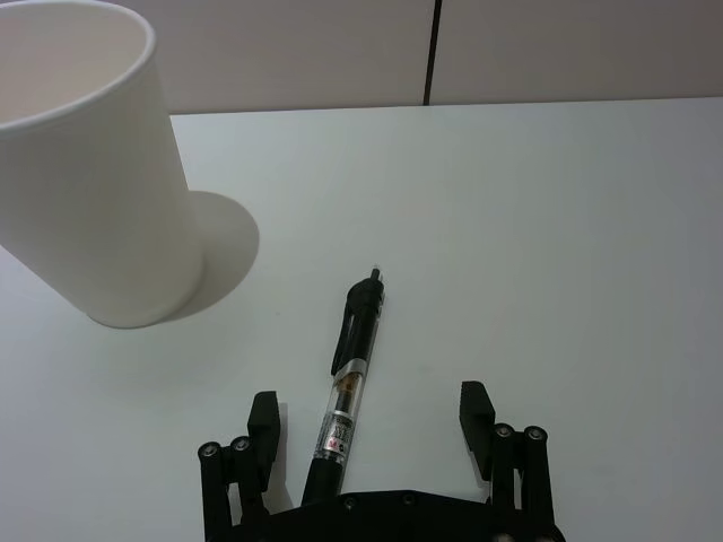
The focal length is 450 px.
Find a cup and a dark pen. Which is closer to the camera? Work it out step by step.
Cup: at (96, 215), depth ≈ 16.6 cm
Dark pen: at (365, 298), depth ≈ 21.6 cm
Depths: 16.6 < 21.6
Closer to the camera: cup
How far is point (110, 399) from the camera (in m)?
0.21
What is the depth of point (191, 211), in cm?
22.6
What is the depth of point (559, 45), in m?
0.31
